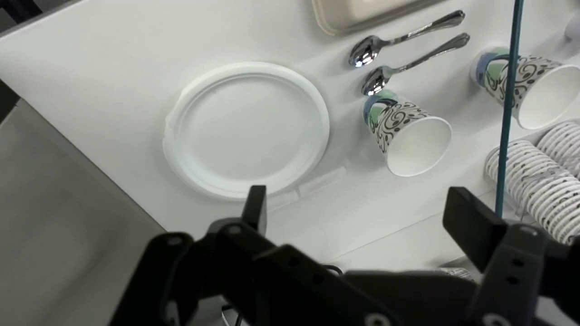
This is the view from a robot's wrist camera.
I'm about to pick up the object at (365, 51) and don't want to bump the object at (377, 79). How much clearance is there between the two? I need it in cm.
2.0
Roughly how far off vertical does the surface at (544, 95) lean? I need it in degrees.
85
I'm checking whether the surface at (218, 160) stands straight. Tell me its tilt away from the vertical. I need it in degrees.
89
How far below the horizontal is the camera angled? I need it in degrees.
50
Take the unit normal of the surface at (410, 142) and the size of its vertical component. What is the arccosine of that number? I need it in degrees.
2
